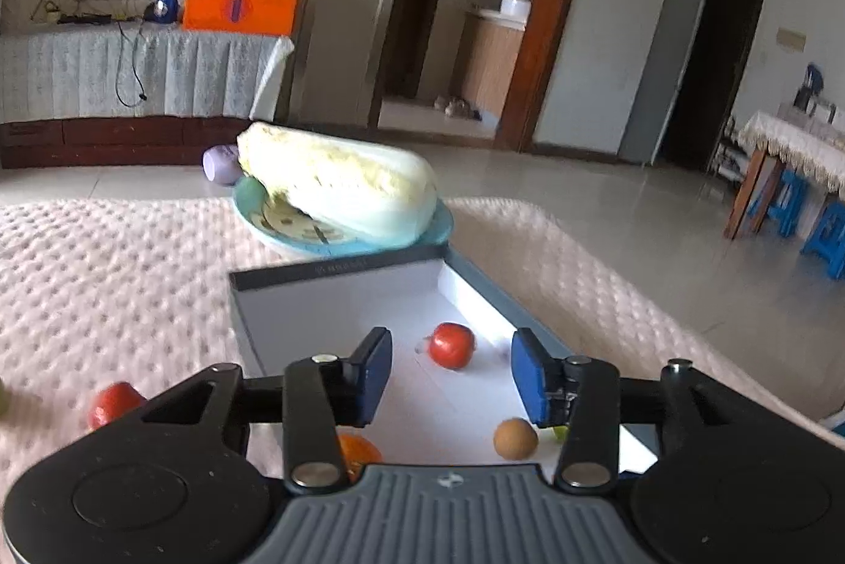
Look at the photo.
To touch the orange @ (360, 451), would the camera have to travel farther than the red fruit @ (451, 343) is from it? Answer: no
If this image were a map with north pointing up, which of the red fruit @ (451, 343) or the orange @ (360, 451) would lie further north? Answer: the red fruit
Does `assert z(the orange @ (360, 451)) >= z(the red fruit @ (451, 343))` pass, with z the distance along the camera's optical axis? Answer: no
